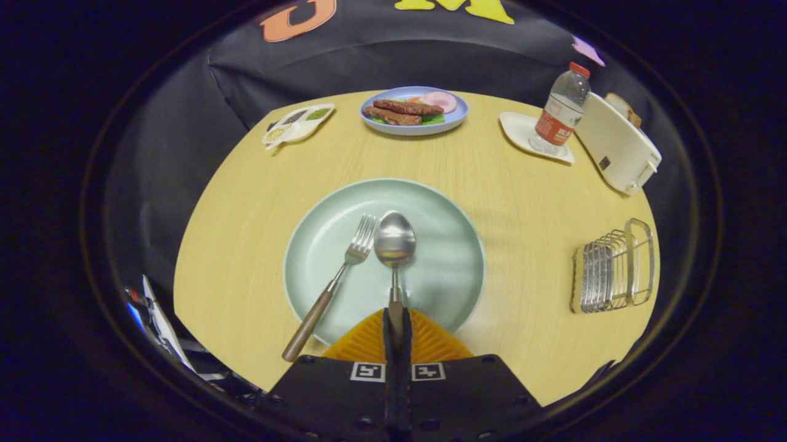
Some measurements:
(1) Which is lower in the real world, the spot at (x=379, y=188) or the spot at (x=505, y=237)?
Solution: The spot at (x=505, y=237).
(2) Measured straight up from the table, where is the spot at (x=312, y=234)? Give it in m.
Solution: ~0.015 m.
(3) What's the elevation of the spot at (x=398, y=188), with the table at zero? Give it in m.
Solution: ~0.021 m.
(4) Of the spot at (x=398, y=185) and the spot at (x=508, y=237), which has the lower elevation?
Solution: The spot at (x=508, y=237).
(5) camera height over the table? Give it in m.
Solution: ~0.204 m.
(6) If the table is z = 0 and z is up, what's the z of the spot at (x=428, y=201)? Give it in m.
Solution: ~0.019 m.
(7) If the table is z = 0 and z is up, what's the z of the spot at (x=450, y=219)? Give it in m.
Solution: ~0.017 m.
